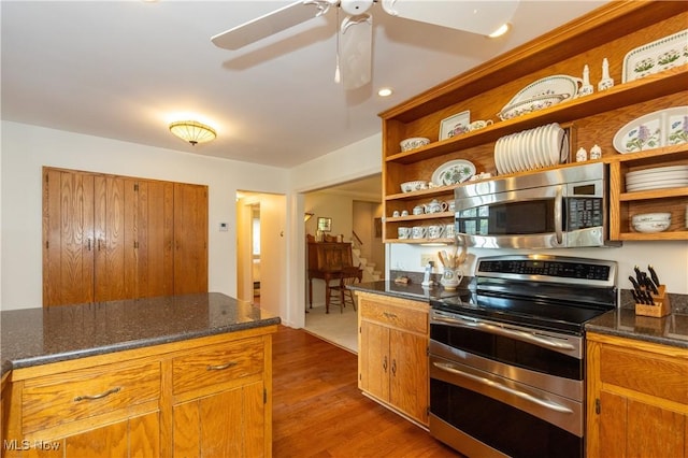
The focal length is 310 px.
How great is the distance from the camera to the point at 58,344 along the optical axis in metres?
1.16

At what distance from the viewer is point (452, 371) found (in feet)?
6.22

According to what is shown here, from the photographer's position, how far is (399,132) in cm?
292

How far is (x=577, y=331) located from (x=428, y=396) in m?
1.05

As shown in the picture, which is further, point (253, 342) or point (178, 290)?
point (178, 290)

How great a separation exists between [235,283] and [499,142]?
3651 millimetres

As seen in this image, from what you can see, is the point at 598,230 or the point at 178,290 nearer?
the point at 598,230

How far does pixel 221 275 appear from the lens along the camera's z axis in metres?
4.27

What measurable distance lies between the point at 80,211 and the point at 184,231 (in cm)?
104

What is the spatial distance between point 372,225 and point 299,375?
211 inches

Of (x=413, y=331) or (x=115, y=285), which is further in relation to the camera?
(x=115, y=285)

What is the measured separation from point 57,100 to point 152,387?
103 inches

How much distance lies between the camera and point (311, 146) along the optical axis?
378 centimetres

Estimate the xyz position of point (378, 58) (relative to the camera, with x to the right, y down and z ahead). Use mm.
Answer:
(220, -1074, 1976)

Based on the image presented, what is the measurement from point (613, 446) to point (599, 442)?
0.05 m

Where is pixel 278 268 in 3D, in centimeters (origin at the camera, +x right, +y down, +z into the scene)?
(-105, 64, 507)

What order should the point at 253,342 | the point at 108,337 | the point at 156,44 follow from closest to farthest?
1. the point at 108,337
2. the point at 253,342
3. the point at 156,44

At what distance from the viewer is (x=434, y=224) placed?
2719 millimetres

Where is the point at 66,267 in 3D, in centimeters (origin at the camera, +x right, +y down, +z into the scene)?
(-288, 40, 325)

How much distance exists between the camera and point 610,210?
5.27ft

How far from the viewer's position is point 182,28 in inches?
66.0

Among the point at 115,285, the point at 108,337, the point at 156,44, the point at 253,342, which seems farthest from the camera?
the point at 115,285

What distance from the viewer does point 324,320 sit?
5191mm
